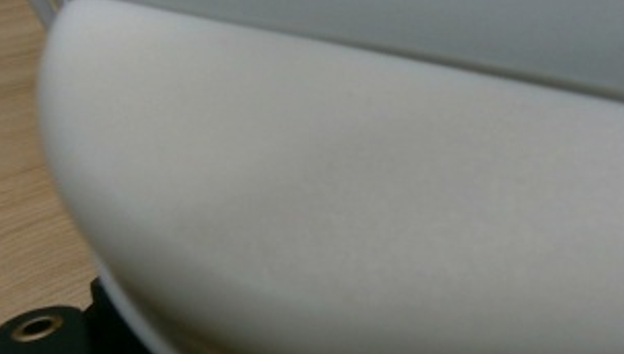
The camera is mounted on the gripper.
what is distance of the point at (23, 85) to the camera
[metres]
0.232

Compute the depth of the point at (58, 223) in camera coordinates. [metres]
0.177

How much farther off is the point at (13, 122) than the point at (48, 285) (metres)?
0.054

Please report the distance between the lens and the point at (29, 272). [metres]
0.164

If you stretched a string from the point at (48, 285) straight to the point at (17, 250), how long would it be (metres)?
0.022

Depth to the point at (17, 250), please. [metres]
0.171

